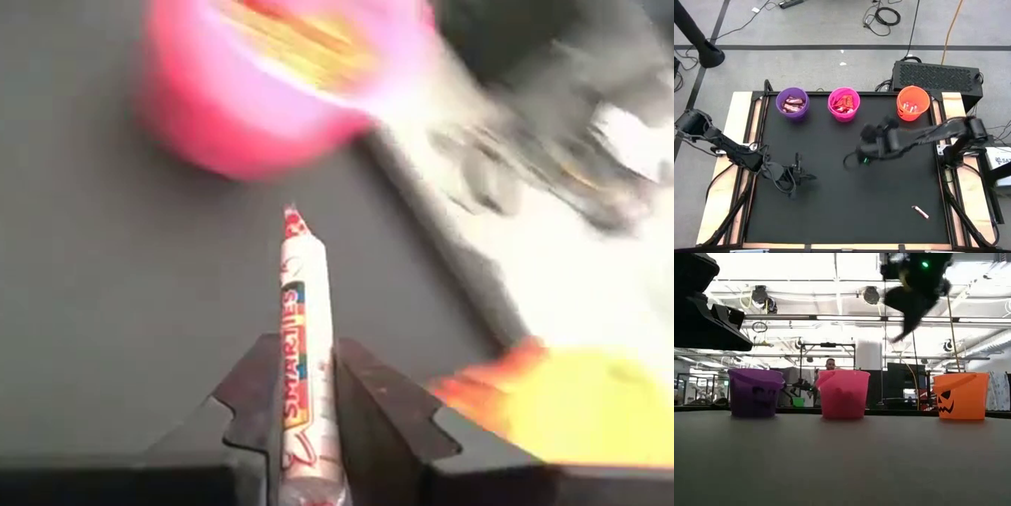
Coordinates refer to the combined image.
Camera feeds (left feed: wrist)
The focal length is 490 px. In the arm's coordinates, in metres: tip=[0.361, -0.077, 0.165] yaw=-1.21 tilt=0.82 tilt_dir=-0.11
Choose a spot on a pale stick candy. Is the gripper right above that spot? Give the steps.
Pale stick candy: pixel (299, 374)
Where the gripper would land: (143, 408)
Error right in the image ≈ -0.008 m, after correcting for the viewing angle (in raw pixels, the point is right of the landing spot)
Error up in the image ≈ -0.007 m, after correcting for the viewing angle (in raw pixels, the point is above the landing spot)
Image right, in the arm's axes = (cos(yaw), sin(yaw)) = (cos(-1.21), sin(-1.21)) = (0.353, -0.936)
Image up, in the arm's axes = (-sin(yaw), cos(yaw)) = (0.936, 0.353)
Move = error right × image right + error up × image up = -0.008 × (0.353, -0.936) + (-0.007) × (0.936, 0.353) = (-0.009, 0.005) m
Goal = tip + move = (0.361, -0.077) + (-0.009, 0.005) = (0.352, -0.072) m
Length of the move = √((-0.009)² + 0.005²) = 0.010 m
Lined up (within 0.02 m)? 0.010 < 0.02, so yes
